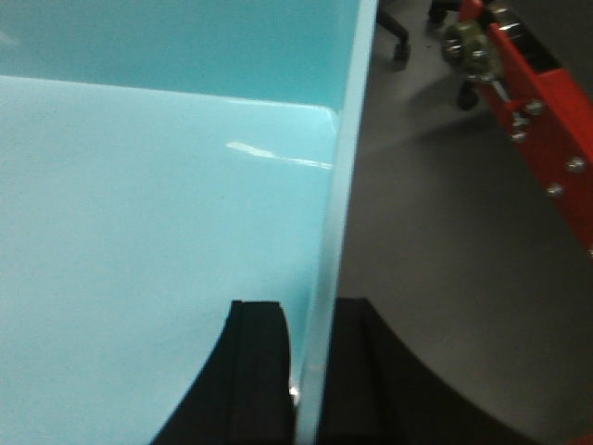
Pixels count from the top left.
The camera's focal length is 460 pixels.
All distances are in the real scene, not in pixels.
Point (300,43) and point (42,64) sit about 13.1 centimeters from each other.
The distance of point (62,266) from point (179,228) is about 5.3 centimeters.
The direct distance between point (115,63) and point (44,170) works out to 6.5 centimeters.
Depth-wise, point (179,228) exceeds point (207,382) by 12.6 centimeters.
